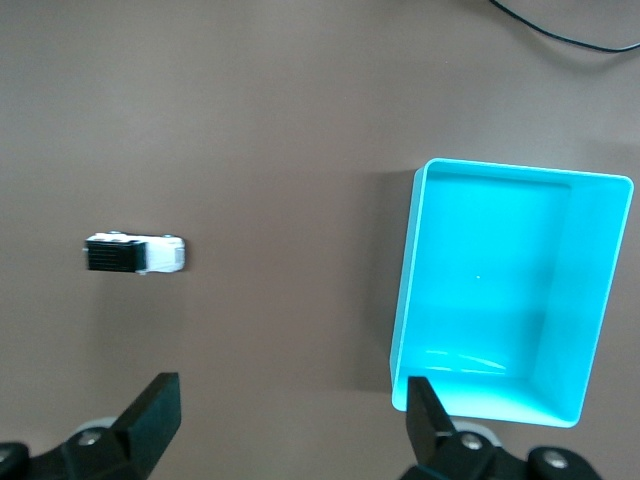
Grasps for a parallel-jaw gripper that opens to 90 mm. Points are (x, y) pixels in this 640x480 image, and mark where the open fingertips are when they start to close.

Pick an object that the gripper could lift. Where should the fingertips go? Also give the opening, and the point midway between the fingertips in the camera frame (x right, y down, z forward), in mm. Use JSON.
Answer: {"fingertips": [[130, 274], [134, 230]], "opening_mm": 62, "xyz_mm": [-253, 15, 513]}

